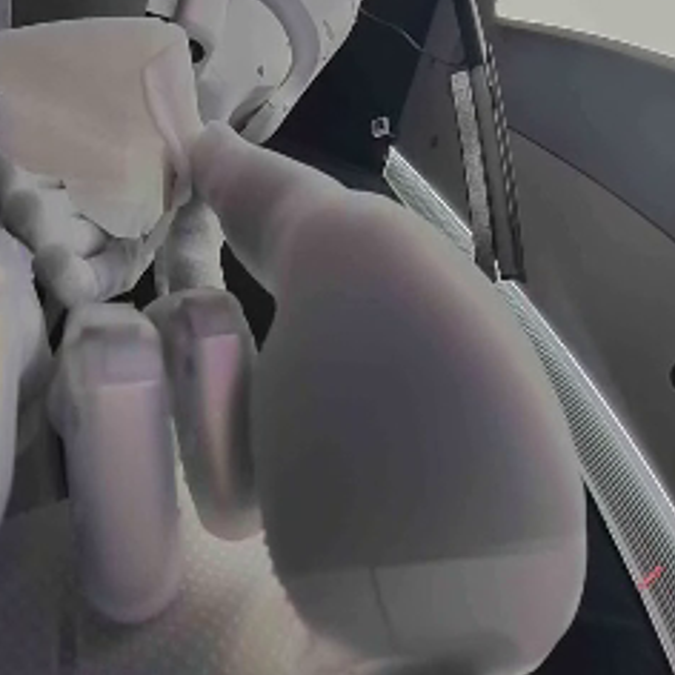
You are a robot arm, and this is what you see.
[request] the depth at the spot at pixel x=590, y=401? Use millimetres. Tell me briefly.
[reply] From the viewpoint of this photo, the spot at pixel x=590, y=401 is 1377 millimetres away.
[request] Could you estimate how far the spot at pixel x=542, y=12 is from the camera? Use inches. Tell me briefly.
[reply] In camera coordinates, the spot at pixel x=542, y=12 has a depth of 57.3 inches.
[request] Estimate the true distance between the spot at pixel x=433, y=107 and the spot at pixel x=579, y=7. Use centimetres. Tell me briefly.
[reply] The spot at pixel x=433, y=107 and the spot at pixel x=579, y=7 are 124.6 centimetres apart.
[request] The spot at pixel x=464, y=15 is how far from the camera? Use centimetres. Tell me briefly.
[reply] The range from the camera to the spot at pixel x=464, y=15 is 63.2 centimetres.
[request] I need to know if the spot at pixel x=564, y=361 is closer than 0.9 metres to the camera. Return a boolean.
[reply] False
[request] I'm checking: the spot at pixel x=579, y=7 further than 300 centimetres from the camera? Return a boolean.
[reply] False
